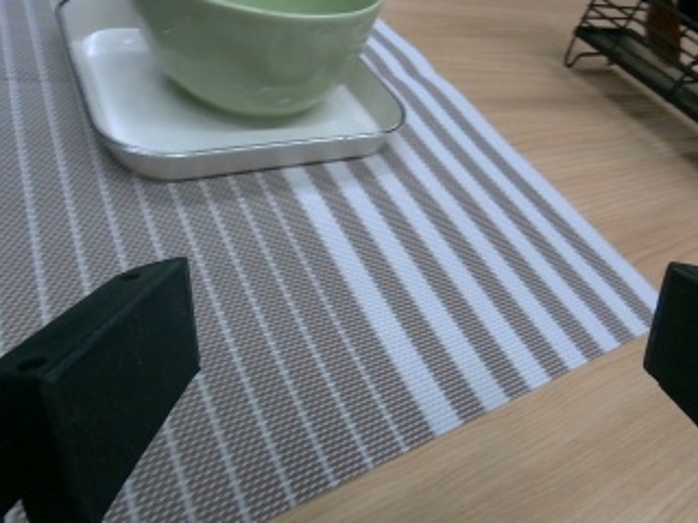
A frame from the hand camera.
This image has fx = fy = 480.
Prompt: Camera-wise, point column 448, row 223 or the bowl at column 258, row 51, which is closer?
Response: The bowl at column 258, row 51.

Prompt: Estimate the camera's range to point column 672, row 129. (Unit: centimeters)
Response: Around 36.9 cm.

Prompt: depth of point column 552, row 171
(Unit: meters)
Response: Around 0.286 m.

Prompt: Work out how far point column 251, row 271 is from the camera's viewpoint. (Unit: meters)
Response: Around 0.187 m.

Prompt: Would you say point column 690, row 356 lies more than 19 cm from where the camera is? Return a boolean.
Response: False

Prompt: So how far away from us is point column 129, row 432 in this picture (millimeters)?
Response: Around 72 mm.

